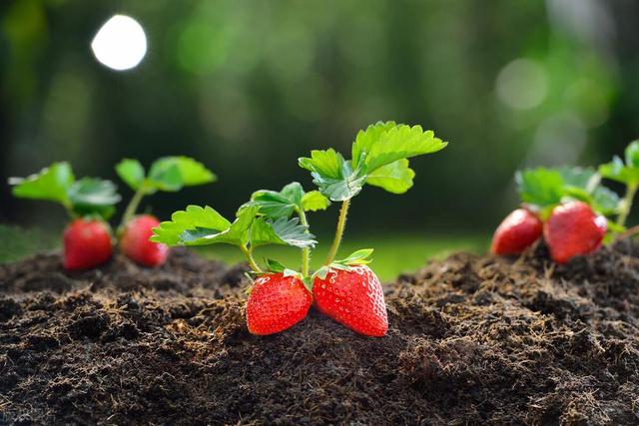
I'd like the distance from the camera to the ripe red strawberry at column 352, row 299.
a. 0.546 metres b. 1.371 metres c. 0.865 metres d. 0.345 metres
a
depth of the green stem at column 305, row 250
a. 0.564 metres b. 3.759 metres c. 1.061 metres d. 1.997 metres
a
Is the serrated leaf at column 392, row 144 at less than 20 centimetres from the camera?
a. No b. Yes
a
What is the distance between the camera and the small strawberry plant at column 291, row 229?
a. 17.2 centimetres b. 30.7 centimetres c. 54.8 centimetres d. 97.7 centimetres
c
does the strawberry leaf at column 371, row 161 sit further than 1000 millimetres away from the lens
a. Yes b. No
b
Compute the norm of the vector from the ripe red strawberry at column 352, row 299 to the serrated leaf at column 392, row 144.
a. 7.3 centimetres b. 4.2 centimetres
a
